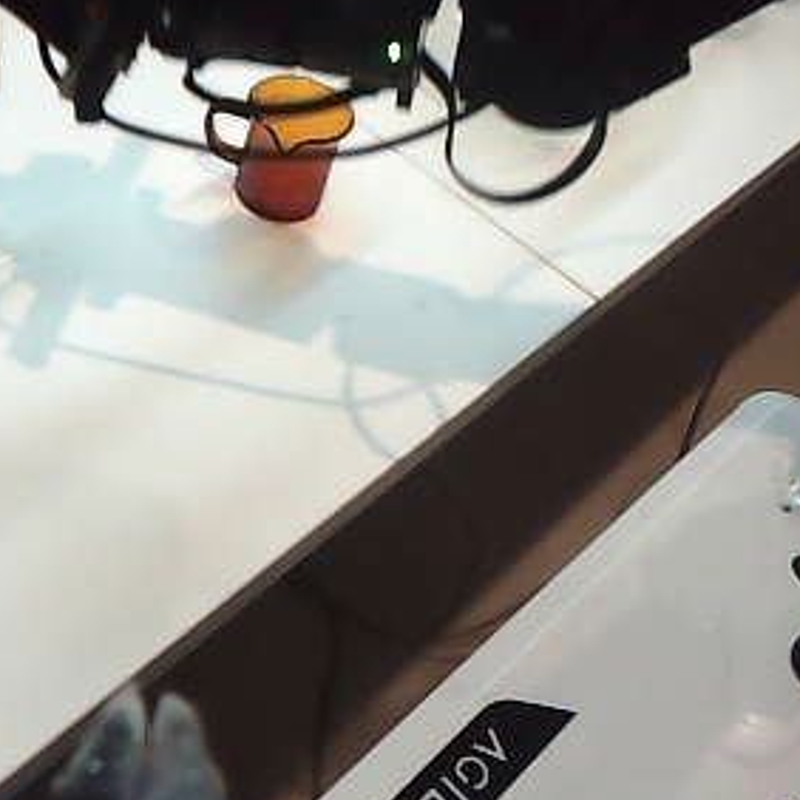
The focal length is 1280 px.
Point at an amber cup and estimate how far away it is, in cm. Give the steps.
Position in the image: (285, 160)
Endpoints: (237, 174), (350, 114)
Size in the image = √((350 − 237)² + (174 − 114)²) = 128 px
True size ≈ 7.0 cm
Distance from the camera = focal length × true size ÷ size in the image = 1280 × 7.0 ÷ 128 = 70.0 cm
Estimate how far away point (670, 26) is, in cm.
46.3
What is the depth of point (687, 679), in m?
0.560
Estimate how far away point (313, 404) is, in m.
0.620
